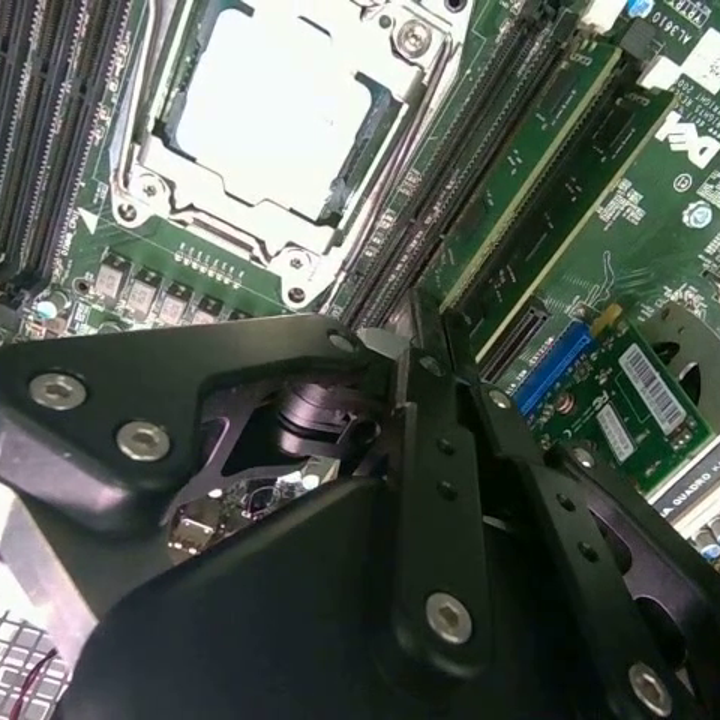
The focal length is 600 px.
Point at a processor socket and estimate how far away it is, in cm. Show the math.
Pixel: (284, 119)
Opposite edges: (163, 48), (404, 167)
Apparent size = √((404 - 163)² + (167 - 48)²) = 269 px
Real size ≈ 6.9 cm
Depth = focal length × real size / apparent size = 600 × 6.9 / 269 = 15.4 cm
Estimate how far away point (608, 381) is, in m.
0.170
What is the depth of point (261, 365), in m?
0.099
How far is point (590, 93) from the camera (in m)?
0.138
